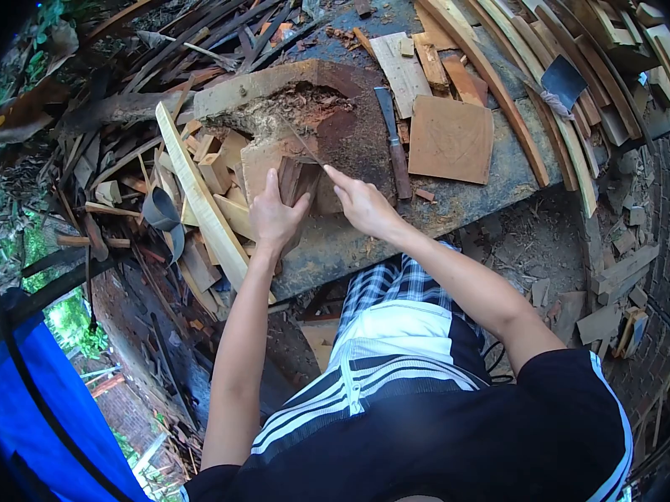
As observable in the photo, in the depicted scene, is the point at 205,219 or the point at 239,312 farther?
the point at 205,219

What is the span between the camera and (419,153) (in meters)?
0.516

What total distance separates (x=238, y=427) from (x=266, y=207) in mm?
306

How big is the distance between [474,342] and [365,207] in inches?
10.60

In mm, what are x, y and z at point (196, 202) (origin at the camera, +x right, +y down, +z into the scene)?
(-395, -136, 645)

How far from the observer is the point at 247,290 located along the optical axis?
342mm

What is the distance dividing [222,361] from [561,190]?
1.448 meters

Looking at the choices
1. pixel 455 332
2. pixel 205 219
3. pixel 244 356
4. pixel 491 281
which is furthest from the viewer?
pixel 205 219

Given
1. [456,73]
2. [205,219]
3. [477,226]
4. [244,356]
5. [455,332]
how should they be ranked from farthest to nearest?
[477,226] → [205,219] → [456,73] → [455,332] → [244,356]

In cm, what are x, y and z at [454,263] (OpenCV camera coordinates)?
(15.0, 1.5, 29.9)

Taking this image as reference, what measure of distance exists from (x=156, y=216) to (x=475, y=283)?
0.859 meters

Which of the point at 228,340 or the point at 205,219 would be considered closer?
the point at 228,340

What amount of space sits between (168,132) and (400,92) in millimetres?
623

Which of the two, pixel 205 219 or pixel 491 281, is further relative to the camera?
pixel 205 219

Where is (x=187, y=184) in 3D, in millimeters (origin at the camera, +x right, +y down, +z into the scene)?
(-419, -188, 624)

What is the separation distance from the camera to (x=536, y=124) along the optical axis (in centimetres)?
42.2

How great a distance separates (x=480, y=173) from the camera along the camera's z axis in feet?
1.620

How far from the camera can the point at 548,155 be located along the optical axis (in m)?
0.434

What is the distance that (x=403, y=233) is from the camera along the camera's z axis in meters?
0.322

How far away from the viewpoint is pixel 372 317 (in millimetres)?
396

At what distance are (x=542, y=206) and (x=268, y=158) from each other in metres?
1.261

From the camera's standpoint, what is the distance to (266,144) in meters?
0.479

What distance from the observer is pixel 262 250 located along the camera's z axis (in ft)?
1.219
